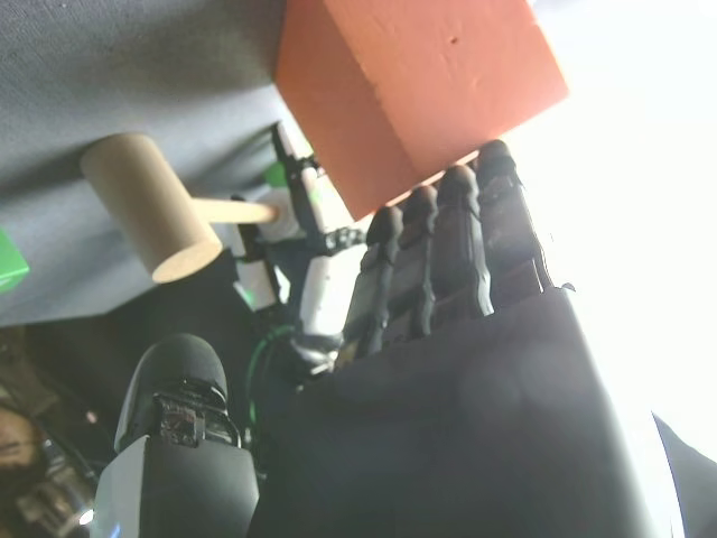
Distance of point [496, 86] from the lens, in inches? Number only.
6.8
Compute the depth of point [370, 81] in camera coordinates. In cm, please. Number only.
15.3
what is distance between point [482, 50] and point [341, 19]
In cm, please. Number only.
6.6
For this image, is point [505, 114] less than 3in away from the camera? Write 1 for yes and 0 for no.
0
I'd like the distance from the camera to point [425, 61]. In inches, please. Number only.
6.3
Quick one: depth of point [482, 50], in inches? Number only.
6.7
